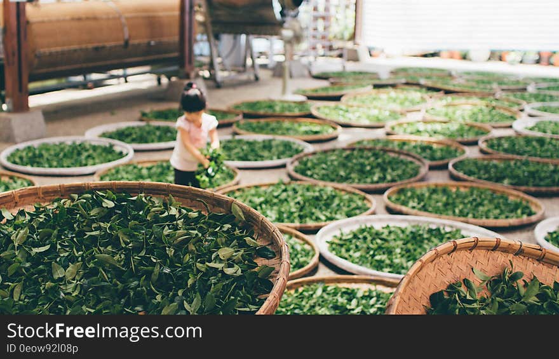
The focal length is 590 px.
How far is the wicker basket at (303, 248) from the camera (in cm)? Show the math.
Edges: (283, 225), (294, 279)
Physical span ≈ 29.6 cm
Span in pixels = √((294 - 283)² + (279 - 225)²) = 55 px
Distance from the camera = focal length · physical span / span in pixels = 590 · 29.6 / 55 = 317.5 cm
